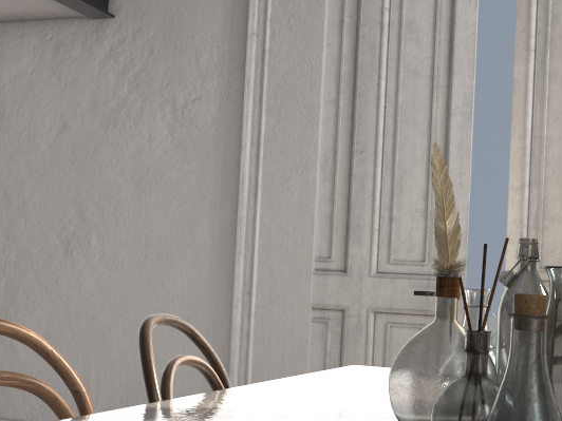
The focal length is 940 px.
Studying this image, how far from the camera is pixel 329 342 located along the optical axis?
4.73 metres

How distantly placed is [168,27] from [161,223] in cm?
108

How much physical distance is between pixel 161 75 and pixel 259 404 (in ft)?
12.5

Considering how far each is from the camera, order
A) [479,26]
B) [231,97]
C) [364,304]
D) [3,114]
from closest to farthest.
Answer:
[364,304] < [231,97] < [3,114] < [479,26]

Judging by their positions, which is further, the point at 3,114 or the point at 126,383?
the point at 3,114

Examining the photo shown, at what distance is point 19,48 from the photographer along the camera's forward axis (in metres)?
5.61

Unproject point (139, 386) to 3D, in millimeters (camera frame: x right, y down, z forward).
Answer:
(-767, 960, 5088)

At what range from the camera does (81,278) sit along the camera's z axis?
5.30 m

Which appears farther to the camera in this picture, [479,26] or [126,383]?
[479,26]

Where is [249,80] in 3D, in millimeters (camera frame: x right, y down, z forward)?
(-163, -682, 4971)

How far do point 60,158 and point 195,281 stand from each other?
1126mm

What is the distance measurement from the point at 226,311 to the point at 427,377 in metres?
3.71

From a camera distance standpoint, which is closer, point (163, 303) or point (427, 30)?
point (427, 30)

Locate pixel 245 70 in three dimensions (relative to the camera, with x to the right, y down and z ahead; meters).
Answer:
(-0.18, -0.74, 4.96)

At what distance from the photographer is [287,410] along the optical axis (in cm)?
154

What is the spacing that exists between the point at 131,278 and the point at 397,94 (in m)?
1.76

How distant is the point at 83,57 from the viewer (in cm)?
543

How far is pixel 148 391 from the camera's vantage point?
1.66 meters

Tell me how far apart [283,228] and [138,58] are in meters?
1.31

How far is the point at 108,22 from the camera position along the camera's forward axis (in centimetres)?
538

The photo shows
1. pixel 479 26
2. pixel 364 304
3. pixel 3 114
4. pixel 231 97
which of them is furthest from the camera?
pixel 479 26

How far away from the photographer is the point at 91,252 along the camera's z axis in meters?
5.29

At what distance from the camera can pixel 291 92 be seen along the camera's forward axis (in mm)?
4906
